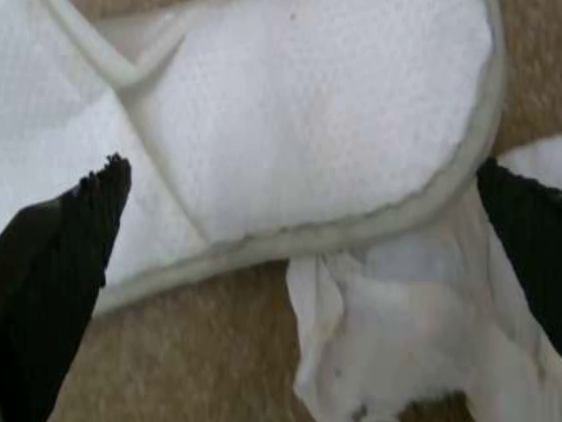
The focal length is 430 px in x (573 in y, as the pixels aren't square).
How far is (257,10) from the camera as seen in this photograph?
0.157 m

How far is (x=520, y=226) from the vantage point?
0.106 metres

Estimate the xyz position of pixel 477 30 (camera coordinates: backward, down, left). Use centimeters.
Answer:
(-12.6, -4.0, -5.8)

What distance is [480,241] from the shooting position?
0.463 feet

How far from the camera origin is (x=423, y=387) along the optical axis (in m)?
0.132

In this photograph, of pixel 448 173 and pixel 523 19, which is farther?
pixel 523 19

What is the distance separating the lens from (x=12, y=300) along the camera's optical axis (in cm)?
7.1

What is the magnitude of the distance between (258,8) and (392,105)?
0.059 meters

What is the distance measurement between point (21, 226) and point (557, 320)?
0.370 feet

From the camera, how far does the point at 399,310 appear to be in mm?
138

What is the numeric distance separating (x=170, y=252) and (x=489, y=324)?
109 mm

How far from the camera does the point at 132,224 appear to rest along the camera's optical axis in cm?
16.2

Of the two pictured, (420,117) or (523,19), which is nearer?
(420,117)

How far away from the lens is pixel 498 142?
0.154 metres

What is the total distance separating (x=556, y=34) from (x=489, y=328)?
8.8 centimetres

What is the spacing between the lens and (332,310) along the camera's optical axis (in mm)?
142

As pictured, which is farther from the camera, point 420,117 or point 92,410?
point 92,410

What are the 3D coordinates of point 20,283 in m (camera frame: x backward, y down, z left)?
(-0.074, 0.009, 0.045)

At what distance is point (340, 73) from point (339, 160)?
0.071ft

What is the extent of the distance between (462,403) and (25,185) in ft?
0.551

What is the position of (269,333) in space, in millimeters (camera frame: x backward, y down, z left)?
(-160, 33, 5)
